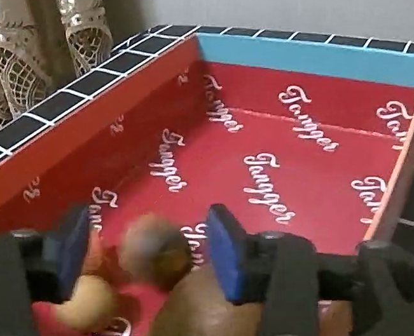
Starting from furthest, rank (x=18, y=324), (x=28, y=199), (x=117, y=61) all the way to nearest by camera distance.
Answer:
(x=117, y=61), (x=28, y=199), (x=18, y=324)

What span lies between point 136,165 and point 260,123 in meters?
0.089

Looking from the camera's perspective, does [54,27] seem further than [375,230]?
Yes

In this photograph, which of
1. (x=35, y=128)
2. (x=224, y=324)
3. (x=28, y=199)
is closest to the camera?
(x=224, y=324)

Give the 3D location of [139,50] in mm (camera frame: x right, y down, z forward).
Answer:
(-69, -121, 471)

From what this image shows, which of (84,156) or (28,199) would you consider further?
(84,156)

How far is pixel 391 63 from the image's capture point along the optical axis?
254 mm

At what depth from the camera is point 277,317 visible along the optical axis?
7.0 cm

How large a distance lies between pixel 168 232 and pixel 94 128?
0.087 m

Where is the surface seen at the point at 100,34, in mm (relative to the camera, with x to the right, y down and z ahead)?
(-137, -173, 585)

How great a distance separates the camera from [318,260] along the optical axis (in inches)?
3.70

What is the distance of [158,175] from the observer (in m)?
0.288

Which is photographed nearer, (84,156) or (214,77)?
(84,156)

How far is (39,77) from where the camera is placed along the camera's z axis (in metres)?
0.577

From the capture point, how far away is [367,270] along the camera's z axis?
0.279ft

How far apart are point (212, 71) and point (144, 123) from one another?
7.0cm

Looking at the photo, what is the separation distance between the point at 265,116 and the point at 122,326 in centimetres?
18.2

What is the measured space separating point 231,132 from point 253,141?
0.061 ft

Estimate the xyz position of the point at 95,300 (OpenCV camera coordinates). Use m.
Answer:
(-0.045, 0.056, 0.187)

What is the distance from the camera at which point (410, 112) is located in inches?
10.41

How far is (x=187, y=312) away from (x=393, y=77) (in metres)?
0.186

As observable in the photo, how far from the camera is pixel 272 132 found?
12.13 inches

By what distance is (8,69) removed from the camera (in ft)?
1.816
